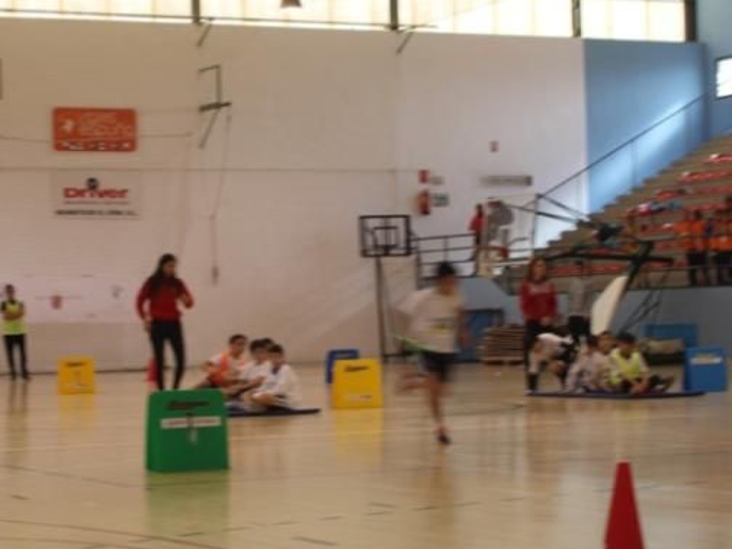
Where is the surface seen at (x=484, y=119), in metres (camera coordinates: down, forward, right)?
(-3.79, 41.29, 2.89)

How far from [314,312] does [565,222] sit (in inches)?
282

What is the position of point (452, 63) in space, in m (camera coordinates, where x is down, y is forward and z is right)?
(-5.13, 40.86, 2.09)

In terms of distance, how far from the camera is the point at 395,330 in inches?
1566

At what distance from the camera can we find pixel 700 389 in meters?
23.2

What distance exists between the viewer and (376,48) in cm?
3995

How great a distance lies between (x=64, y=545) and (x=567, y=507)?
3296mm

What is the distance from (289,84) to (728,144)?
1135cm

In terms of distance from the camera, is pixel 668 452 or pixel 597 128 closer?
pixel 668 452

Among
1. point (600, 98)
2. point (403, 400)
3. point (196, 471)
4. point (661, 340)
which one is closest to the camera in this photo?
point (196, 471)

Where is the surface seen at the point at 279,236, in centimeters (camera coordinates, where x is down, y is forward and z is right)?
(-89, 3872, -201)

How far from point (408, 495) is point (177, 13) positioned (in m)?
27.8

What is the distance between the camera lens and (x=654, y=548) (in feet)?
28.8

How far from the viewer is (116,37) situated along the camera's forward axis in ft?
120

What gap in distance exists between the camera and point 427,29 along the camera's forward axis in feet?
133

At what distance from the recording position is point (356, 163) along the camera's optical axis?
39792 mm

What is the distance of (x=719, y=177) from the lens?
39786mm

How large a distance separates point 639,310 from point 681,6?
12204mm

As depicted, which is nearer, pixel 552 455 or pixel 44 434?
pixel 552 455

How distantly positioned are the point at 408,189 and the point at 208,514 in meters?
30.3

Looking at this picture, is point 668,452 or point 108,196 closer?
point 668,452

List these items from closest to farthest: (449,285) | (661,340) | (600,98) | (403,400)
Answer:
(449,285) → (403,400) → (661,340) → (600,98)

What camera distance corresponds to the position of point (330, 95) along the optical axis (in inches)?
1551
